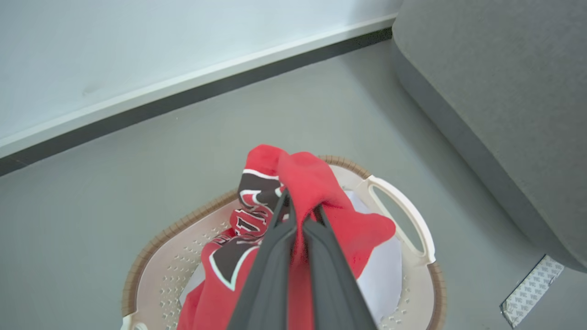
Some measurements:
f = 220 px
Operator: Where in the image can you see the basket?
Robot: (157, 239)
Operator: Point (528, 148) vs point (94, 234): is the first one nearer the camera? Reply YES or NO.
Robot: YES
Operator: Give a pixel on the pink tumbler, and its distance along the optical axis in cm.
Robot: not visible
